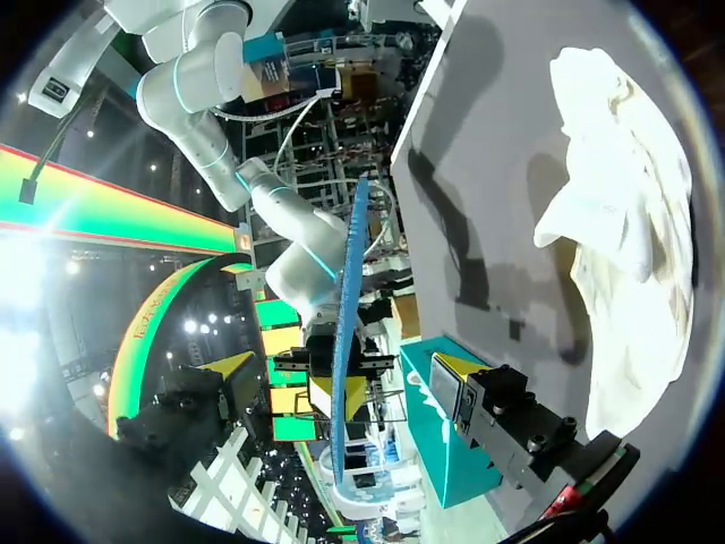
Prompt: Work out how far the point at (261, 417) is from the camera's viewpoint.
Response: 573 centimetres

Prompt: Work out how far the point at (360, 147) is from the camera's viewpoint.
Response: 243 centimetres

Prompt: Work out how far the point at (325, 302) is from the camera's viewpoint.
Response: 39 centimetres

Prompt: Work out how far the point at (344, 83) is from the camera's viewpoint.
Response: 246 centimetres

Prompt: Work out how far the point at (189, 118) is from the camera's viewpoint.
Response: 28 centimetres

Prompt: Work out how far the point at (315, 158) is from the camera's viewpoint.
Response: 229 centimetres

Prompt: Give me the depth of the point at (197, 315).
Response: 460 centimetres

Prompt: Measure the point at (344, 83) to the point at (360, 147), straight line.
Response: 113 centimetres

